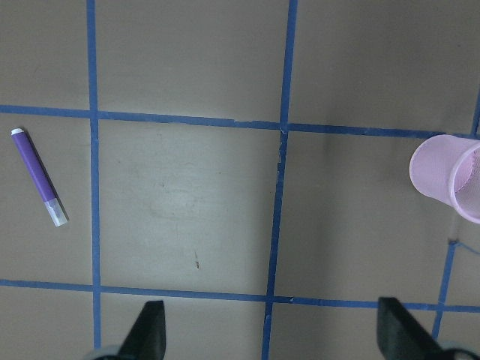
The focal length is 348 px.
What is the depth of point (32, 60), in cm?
42.6
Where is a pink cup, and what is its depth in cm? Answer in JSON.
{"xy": [450, 176], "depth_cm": 35.4}
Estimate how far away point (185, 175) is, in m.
0.453
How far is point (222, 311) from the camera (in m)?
0.491
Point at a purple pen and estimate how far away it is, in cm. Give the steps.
Location: (38, 177)
Edges: (15, 129), (62, 225)
Size in pixels = √((62 − 15)² + (225 − 129)²) = 107 px
True size ≈ 13.4 cm
Depth = focal length × true size / size in pixels = 348 × 13.4 / 107 = 43.6 cm
